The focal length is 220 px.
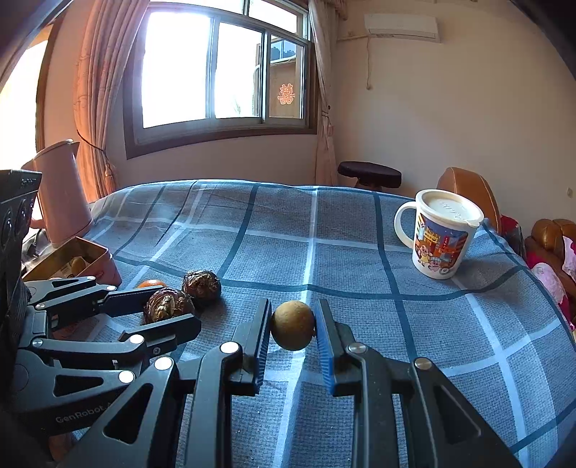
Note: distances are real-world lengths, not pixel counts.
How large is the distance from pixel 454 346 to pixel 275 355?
17.4 cm

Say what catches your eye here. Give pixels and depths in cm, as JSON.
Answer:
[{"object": "round tan longan", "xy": [292, 326], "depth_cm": 10.5}]

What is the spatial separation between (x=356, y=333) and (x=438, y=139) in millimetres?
2300

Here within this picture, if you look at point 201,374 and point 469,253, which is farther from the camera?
point 469,253

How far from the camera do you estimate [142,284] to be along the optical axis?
0.18 metres

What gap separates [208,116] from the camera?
1238 mm

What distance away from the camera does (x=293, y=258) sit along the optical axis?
0.948 ft

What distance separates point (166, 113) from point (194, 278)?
1372 millimetres

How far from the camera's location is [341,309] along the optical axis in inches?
8.31

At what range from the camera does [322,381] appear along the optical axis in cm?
14.4

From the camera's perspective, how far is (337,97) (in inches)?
79.99

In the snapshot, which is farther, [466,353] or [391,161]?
[391,161]

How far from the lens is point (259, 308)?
0.11 metres

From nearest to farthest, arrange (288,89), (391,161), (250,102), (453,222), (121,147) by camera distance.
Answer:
1. (453,222)
2. (121,147)
3. (250,102)
4. (288,89)
5. (391,161)

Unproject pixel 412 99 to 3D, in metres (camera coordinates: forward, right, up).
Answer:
(1.583, 1.217, 1.486)

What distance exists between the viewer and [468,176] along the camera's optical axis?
3.036 feet

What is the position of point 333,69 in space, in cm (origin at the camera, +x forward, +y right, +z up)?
(188.6, 49.0, 204.1)

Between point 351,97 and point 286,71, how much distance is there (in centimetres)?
76.5
